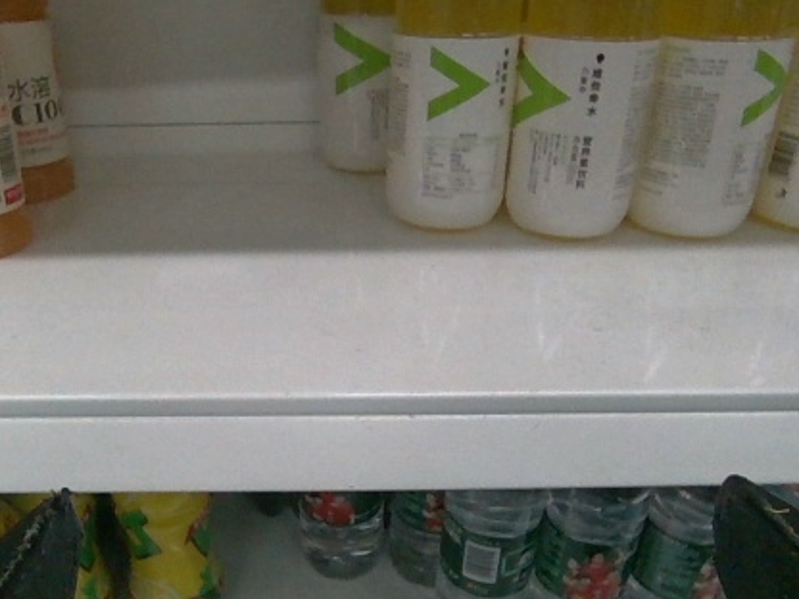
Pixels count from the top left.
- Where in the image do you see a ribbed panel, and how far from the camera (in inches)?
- not in view
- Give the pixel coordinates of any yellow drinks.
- (x=594, y=68)
